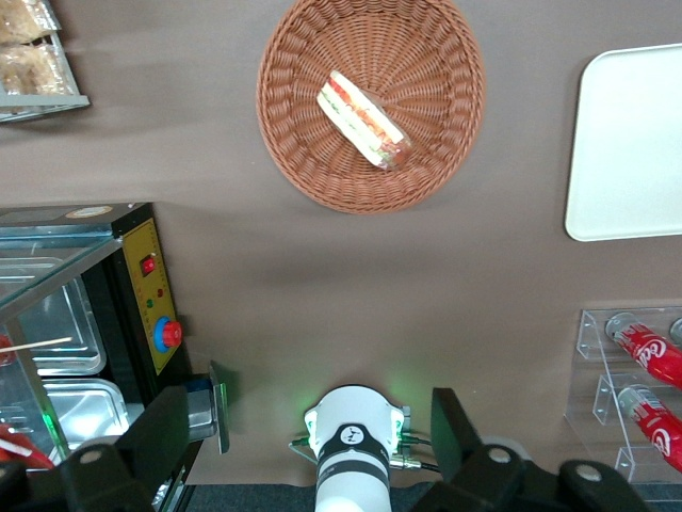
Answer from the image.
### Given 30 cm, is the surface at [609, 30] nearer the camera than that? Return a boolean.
False

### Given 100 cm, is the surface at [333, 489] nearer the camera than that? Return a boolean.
True

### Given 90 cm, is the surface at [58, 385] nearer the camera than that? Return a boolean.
True

